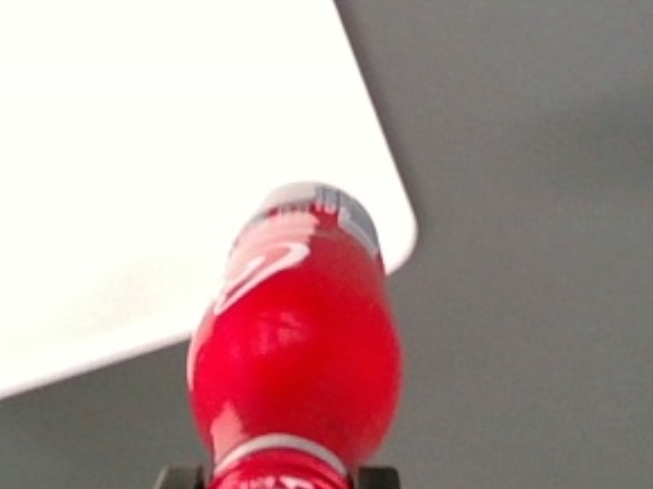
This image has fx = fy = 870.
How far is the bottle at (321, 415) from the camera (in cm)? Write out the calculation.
Actual span ≈ 4.6 cm
Endpoints: (194, 415), (392, 415)
Span in the image = 392 − 194 = 198 px
Depth = focal length × actual span ÷ span in the image = 870 × 4.6 ÷ 198 = 20.2 cm
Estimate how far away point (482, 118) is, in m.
0.530
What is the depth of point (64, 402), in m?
0.613
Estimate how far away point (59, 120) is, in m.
0.538
